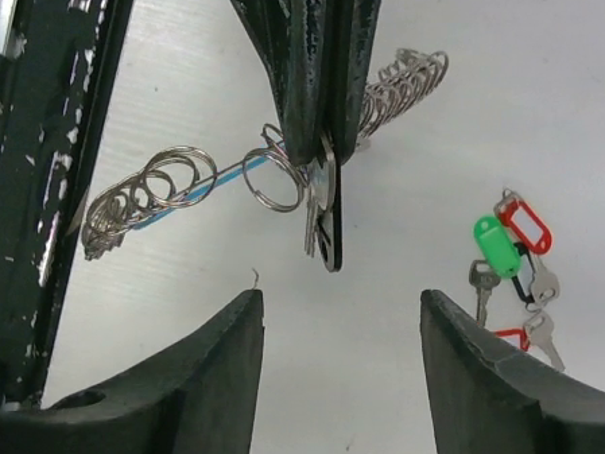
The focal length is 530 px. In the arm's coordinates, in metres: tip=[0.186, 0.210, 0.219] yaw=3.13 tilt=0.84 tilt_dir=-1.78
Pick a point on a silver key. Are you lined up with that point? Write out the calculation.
Silver key: at (540, 325)
Going straight down, the gripper lands at: (277, 244)
Error right in the picture ≈ 0.199 m
Error up in the picture ≈ -0.064 m
Picture right, in the arm's axes = (cos(yaw), sin(yaw)) = (cos(3.13), sin(3.13)) = (-1.000, 0.012)
Picture up, in the arm's axes = (-sin(yaw), cos(yaw)) = (-0.012, -1.000)
Move = error right × picture right + error up × picture up = 0.199 × (-1.000, 0.012) + (-0.064) × (-0.012, -1.000) = (-0.198, 0.066) m
Goal = tip + move = (0.186, 0.210) + (-0.198, 0.066) = (-0.012, 0.276) m
Length of the move = √((-0.198)² + 0.066²) = 0.209 m
Lined up (within 0.02 m)? 0.209 ≥ 0.02, so no
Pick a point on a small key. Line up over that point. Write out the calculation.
Small key: at (483, 278)
Going straight down, the gripper lands at: (277, 244)
Error right in the picture ≈ 0.148 m
Error up in the picture ≈ -0.026 m
Picture right, in the arm's axes = (cos(yaw), sin(yaw)) = (cos(3.13), sin(3.13)) = (-1.000, 0.012)
Picture up, in the arm's axes = (-sin(yaw), cos(yaw)) = (-0.012, -1.000)
Move = error right × picture right + error up × picture up = 0.148 × (-1.000, 0.012) + (-0.026) × (-0.012, -1.000) = (-0.148, 0.028) m
Goal = tip + move = (0.186, 0.210) + (-0.148, 0.028) = (0.038, 0.238) m
Length of the move = √((-0.148)² + 0.028²) = 0.151 m
Lined up already (within 0.02 m)? 0.151 ≥ 0.02, so no
